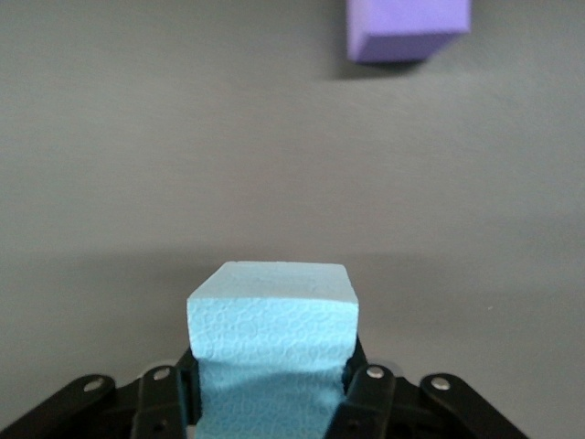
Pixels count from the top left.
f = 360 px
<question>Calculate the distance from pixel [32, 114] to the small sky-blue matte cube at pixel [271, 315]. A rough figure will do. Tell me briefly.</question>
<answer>Approximately 0.27m.</answer>
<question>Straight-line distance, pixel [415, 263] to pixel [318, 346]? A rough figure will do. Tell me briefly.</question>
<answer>Best guess: 0.19m.</answer>
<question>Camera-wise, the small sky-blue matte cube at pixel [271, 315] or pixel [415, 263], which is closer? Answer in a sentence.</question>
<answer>The small sky-blue matte cube at pixel [271, 315] is the nearer one.</answer>
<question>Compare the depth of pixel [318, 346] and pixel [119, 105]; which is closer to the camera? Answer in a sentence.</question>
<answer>Pretty sure it's pixel [318, 346].</answer>
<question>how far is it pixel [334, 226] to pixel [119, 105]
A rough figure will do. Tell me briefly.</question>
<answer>0.19m or so.</answer>
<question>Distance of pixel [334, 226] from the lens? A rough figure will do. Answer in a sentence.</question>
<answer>The camera is 0.29m from pixel [334, 226].</answer>
